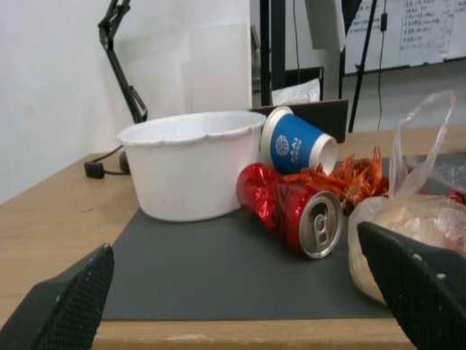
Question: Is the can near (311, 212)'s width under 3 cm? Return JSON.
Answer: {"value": false}

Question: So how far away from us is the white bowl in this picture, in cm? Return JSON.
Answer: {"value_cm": 36.5}

